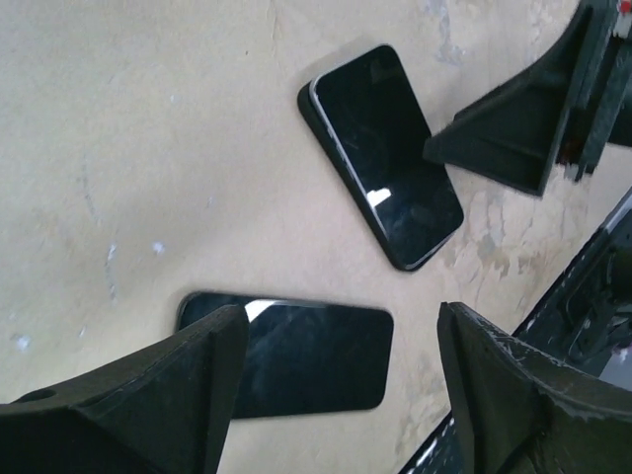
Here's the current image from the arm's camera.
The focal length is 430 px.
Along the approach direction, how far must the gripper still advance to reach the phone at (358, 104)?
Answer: Around 6.8 inches to go.
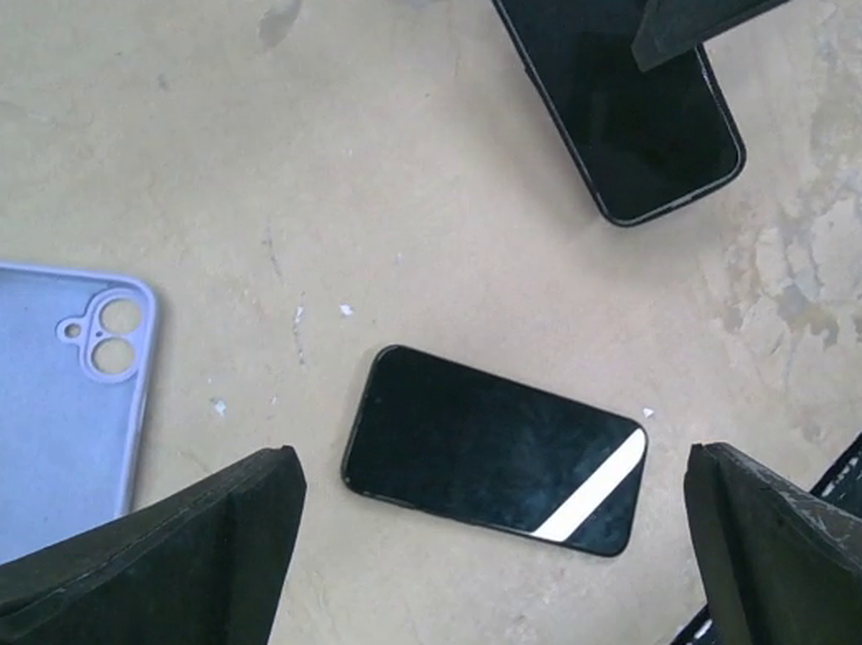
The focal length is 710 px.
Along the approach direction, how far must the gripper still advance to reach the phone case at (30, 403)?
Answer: Around 3.6 inches to go.
